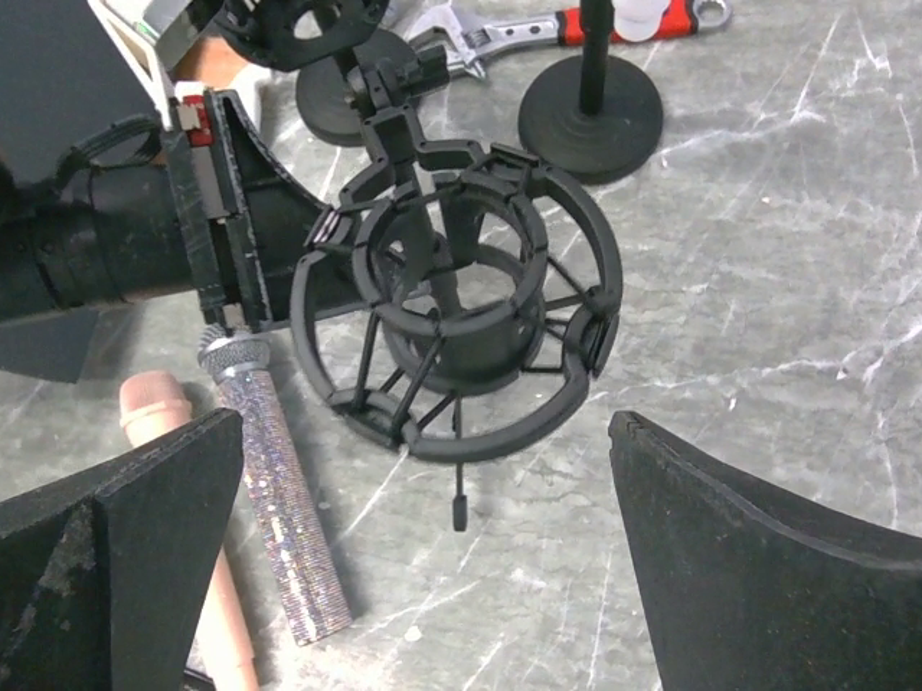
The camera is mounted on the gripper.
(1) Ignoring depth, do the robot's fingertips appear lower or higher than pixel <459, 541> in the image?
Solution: Higher.
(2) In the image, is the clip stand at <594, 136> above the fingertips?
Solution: Yes.
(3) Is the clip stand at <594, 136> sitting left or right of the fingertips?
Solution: Right.
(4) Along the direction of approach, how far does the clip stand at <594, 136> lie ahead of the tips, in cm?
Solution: Approx. 33.7 cm.
